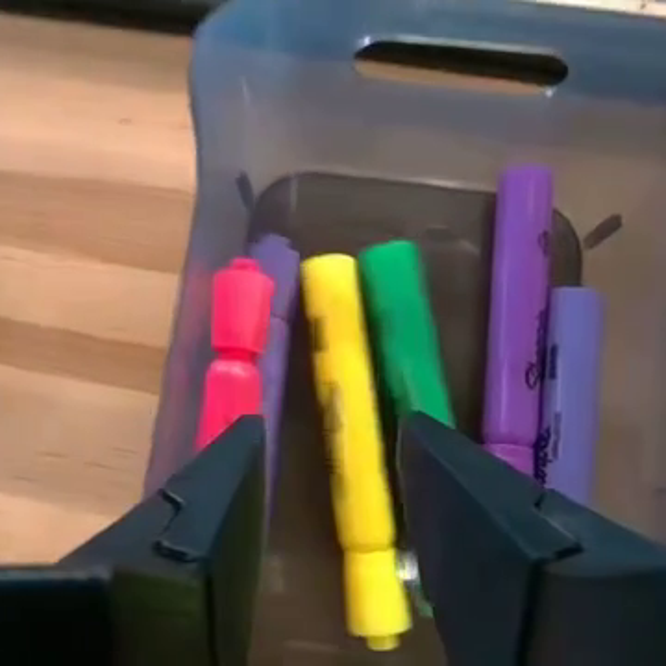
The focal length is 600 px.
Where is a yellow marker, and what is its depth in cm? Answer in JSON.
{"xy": [374, 607], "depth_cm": 17.3}
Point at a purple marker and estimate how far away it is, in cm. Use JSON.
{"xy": [526, 182], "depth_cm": 19.8}
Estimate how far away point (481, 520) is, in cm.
7.0
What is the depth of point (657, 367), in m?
0.200
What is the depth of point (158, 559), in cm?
5.8
